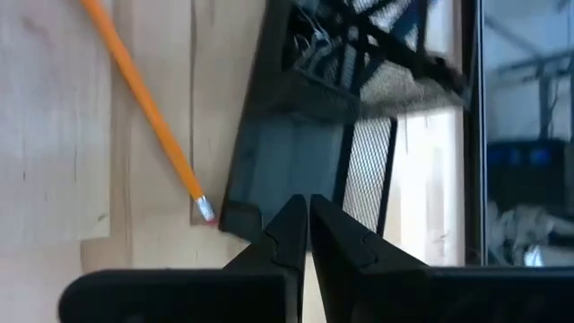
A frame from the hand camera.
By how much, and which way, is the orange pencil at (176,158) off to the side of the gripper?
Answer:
7.8 cm left
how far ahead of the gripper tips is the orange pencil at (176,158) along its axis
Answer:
7.4 cm
